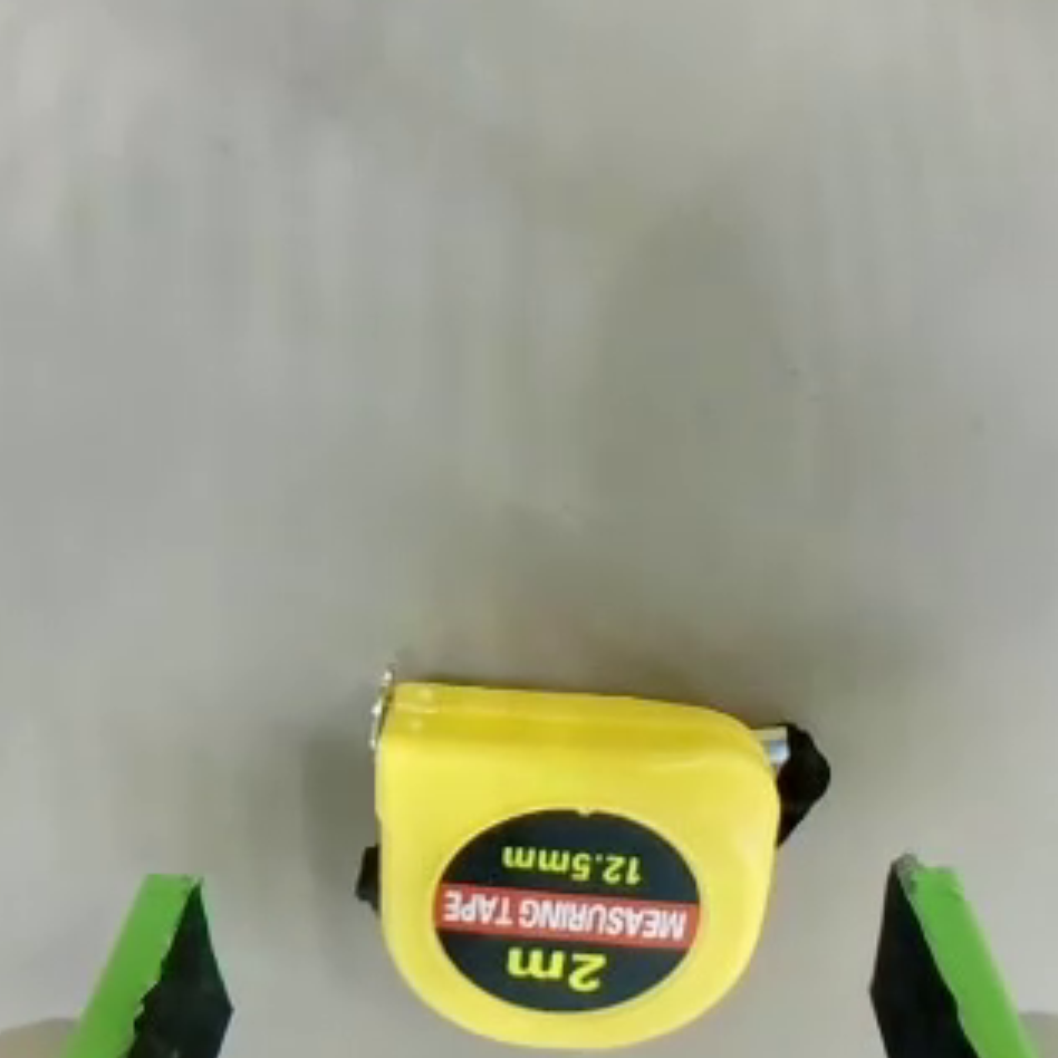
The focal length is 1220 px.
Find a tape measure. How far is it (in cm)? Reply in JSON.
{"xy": [570, 882], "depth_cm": 17.0}
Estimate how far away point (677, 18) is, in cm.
15.4
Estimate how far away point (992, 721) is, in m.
0.187
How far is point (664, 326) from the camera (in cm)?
16.8
